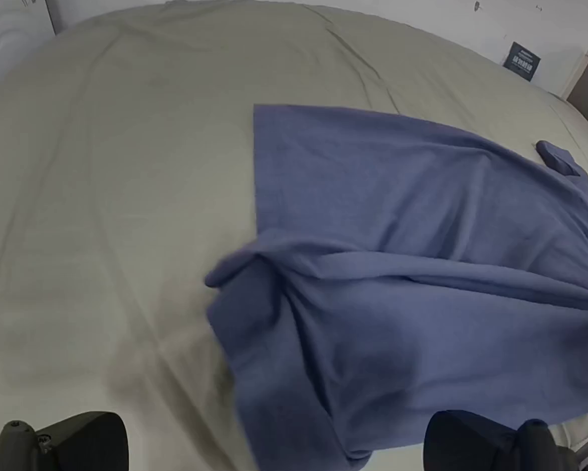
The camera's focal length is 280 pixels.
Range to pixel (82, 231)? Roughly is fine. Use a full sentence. The range from the camera to pixel (82, 231) is 0.19 m.
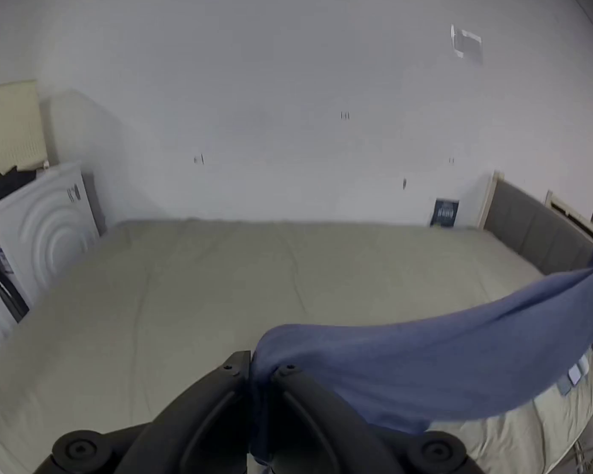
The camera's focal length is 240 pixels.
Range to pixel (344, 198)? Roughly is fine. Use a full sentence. The range from the camera to pixel (344, 198) is 1.12 m.
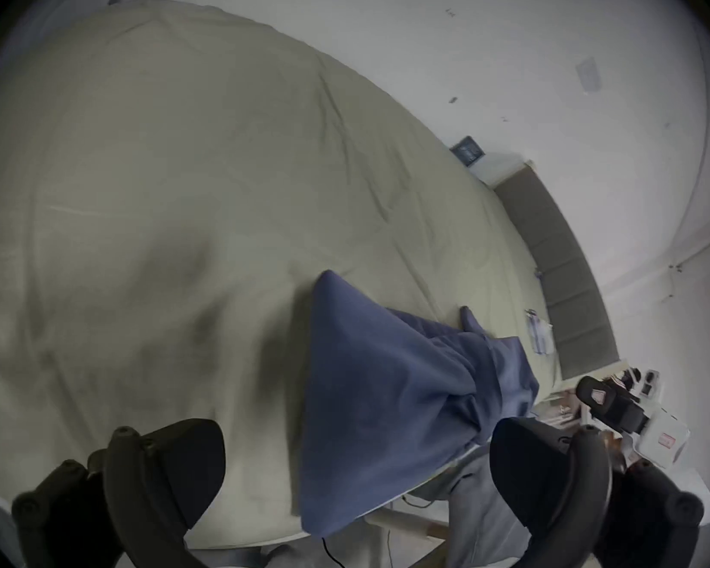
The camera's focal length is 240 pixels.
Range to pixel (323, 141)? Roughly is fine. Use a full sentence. The range from the camera to pixel (323, 141) is 0.29 m.
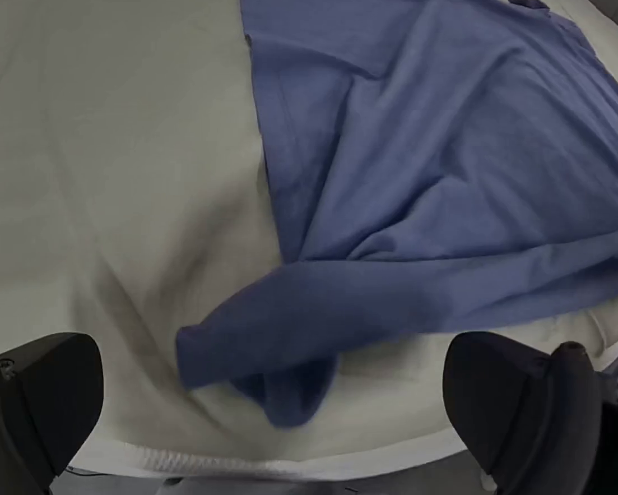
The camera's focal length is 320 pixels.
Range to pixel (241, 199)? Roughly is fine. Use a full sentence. The range from the camera to pixel (241, 199) is 0.16 m.
